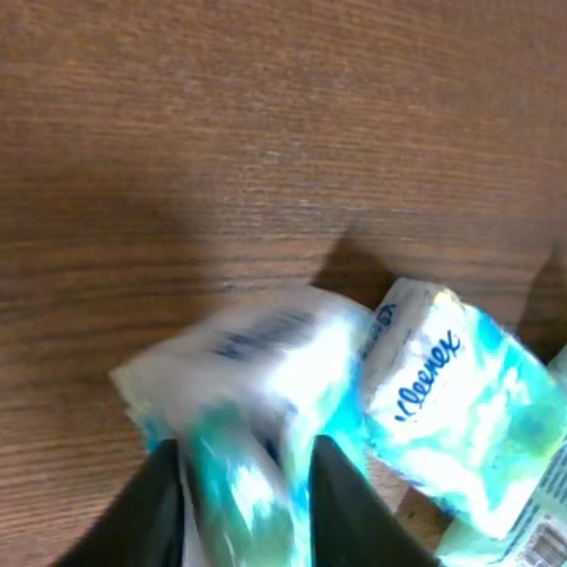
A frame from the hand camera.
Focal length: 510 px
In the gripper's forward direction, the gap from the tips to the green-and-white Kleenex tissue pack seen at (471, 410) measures 5cm.
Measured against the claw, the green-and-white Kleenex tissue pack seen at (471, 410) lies right.
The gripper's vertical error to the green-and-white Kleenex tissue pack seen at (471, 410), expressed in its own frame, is 3cm down.
